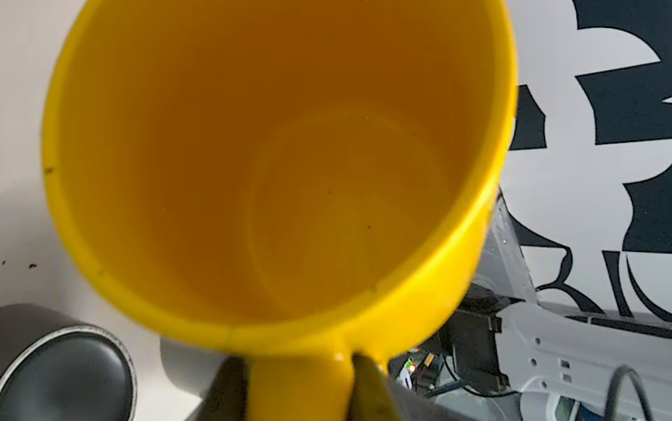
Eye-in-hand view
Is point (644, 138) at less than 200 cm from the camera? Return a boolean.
True
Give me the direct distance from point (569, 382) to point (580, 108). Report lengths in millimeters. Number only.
376
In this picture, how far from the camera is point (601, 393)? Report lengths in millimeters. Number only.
481
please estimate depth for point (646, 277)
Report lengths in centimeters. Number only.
81.5
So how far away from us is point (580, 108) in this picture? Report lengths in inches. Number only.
28.8
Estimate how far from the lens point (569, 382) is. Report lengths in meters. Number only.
0.504
